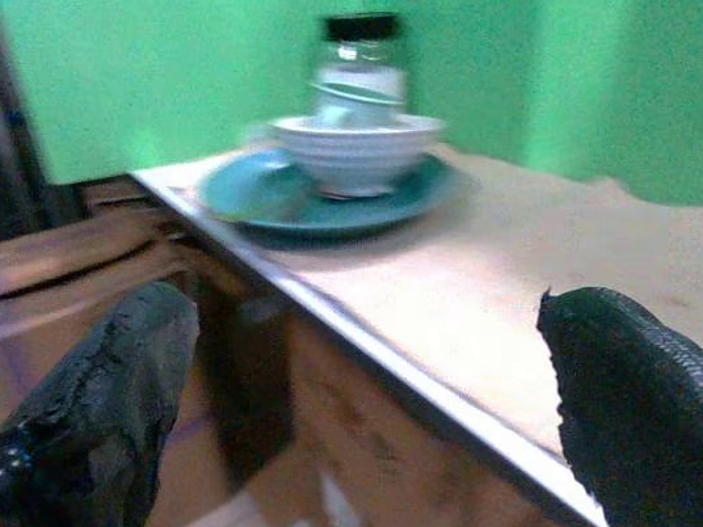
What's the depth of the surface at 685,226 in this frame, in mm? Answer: 427
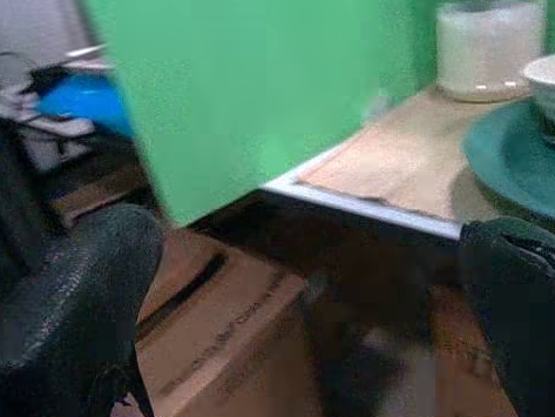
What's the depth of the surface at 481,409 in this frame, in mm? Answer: 628
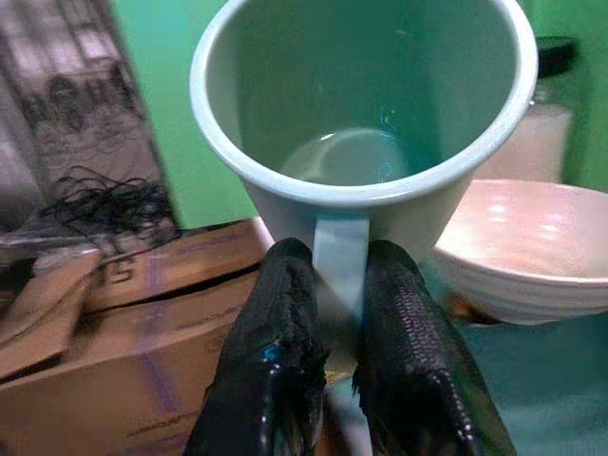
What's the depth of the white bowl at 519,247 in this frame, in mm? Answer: 286
